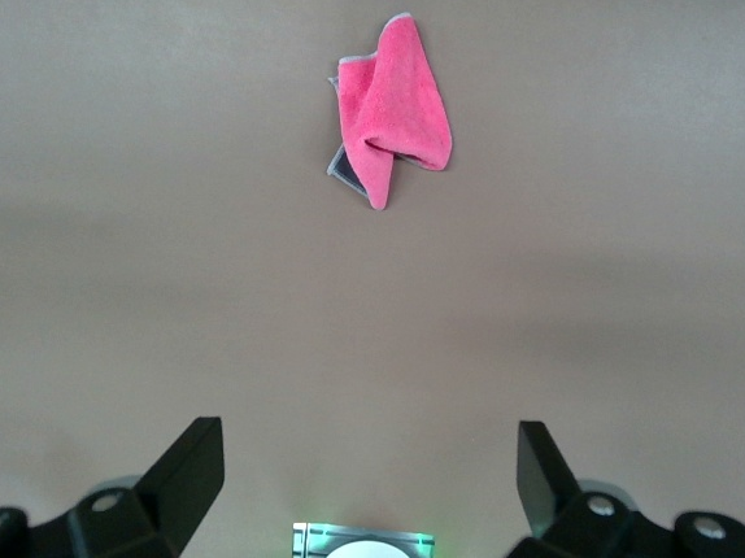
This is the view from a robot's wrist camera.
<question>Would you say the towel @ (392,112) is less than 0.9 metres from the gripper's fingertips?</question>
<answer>yes</answer>
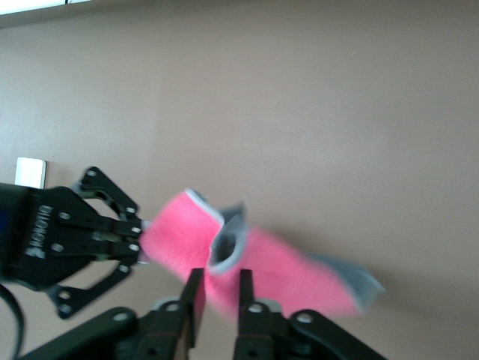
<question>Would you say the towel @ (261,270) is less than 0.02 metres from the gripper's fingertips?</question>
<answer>no</answer>
